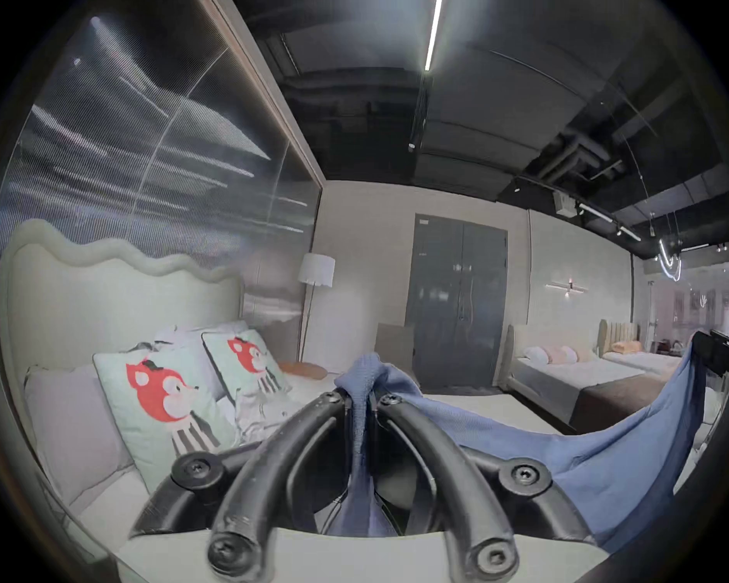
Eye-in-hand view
(1) Please give distance of pixel (476, 363) from pixel (455, 253). I need it in m.
Solution: 1.58
(2) From where this photo was taken, how far away is pixel (476, 363) in m?
Solution: 2.74
(3) What's the distance to pixel (455, 253) from the camera position in m?
Solution: 2.83
(4) How far off is pixel (268, 274) from whoever took this picture in m?
Solution: 1.91
(5) Where along the depth axis is pixel (178, 244), counting from the camera in m?
Solution: 0.85
(6) Give the depth of pixel (480, 311) relative to the camera. I need it in m.
Solution: 2.77
(7) Let me know the depth of pixel (547, 194). I need it in m.
Solution: 2.73
